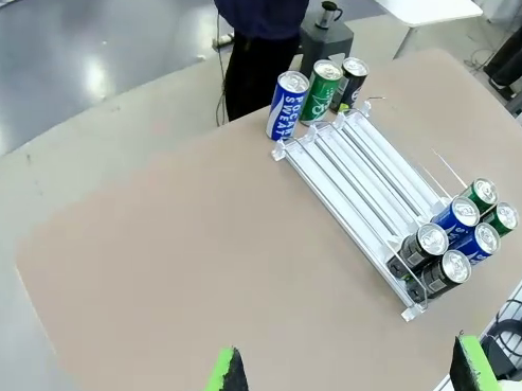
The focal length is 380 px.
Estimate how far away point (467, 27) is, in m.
2.902
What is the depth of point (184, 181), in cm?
60.9
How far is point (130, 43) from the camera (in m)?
1.817
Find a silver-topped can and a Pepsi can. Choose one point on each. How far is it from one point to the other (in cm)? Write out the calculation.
Silver-topped can: at (450, 270), depth ≈ 53.3 cm
Pepsi can: at (460, 217), depth ≈ 55.6 cm
Offset across the image ≈ 8.2 cm
Depth offset = 55.6 - 53.3 = 2.3 cm
Distance = √(offset across the image² + depth offset²) = √(8.2² + 2.3²) = 8.5 cm
